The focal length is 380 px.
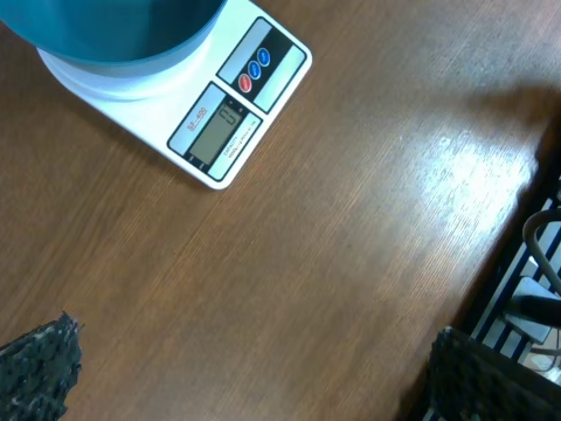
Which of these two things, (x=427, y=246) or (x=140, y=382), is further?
(x=427, y=246)

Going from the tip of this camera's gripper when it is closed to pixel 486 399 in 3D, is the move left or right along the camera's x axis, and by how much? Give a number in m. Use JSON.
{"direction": "right", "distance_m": 0.048}

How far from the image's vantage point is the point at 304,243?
1.145ft

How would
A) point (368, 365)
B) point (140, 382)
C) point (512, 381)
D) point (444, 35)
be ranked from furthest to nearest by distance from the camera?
point (444, 35) > point (368, 365) > point (140, 382) > point (512, 381)

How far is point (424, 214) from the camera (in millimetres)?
374

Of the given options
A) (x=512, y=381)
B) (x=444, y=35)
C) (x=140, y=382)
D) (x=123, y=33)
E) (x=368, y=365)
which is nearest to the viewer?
(x=512, y=381)

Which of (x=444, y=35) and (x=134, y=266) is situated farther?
(x=444, y=35)

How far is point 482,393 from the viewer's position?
8.1 cm

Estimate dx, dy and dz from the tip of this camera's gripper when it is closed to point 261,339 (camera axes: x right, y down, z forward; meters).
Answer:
(-0.012, 0.081, 0.242)

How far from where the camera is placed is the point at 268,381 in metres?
0.337

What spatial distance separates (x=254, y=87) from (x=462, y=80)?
21.5 centimetres

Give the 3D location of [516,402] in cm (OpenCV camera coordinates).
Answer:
(4.3, 3.5, 7.1)

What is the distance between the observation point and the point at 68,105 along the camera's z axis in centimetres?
31.6

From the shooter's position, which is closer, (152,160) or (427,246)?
(152,160)

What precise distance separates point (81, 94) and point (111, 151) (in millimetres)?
51

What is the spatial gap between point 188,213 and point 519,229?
0.326 metres

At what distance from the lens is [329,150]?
358mm

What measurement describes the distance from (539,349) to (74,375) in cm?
41.9

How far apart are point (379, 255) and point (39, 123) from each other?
324 millimetres

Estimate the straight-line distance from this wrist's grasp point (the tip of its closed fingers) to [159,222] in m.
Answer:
0.252

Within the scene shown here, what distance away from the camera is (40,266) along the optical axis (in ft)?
1.003

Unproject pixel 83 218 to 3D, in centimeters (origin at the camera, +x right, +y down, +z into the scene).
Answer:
(-16.8, 0.6, 31.4)

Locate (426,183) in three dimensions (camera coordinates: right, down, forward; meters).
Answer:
(0.141, -0.027, 0.375)

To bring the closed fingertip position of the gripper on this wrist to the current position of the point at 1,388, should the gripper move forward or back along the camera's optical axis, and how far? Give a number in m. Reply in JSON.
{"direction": "back", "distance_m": 0.030}

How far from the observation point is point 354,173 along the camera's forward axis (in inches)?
14.24

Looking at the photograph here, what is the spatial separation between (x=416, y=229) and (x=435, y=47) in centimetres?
18.3

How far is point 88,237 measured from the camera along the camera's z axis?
31.4 centimetres
